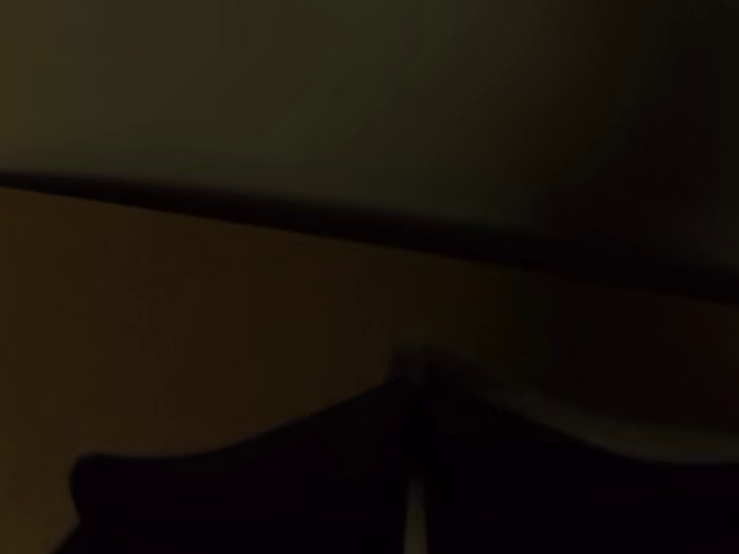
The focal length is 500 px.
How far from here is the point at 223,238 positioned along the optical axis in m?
0.221

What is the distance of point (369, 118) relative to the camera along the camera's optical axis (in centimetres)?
17.4

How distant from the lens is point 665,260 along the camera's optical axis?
23.0 cm

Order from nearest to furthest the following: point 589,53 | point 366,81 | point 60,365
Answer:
1. point 589,53
2. point 366,81
3. point 60,365

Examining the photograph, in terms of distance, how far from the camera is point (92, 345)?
197mm

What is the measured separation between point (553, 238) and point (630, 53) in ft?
0.376

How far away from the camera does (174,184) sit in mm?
230

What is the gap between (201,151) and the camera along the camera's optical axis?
0.667 feet

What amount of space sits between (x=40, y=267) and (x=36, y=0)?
0.129 metres

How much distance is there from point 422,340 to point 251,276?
0.079 m

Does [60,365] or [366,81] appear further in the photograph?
[60,365]

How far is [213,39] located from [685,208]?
206 millimetres

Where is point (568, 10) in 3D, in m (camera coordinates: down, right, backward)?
(-0.077, 0.056, -0.120)

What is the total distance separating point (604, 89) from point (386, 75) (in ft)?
0.241

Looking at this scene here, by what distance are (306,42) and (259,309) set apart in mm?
111

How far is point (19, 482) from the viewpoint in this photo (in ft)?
0.554

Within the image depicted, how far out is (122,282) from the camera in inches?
8.26

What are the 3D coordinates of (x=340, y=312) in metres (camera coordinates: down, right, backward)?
(0.015, -0.012, -0.210)

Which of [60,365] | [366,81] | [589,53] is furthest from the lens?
[60,365]

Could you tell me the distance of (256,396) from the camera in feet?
0.636

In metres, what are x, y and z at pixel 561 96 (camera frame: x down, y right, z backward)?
(-0.061, 0.064, -0.150)

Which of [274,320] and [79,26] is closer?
[79,26]

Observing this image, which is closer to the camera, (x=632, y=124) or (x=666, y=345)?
(x=632, y=124)
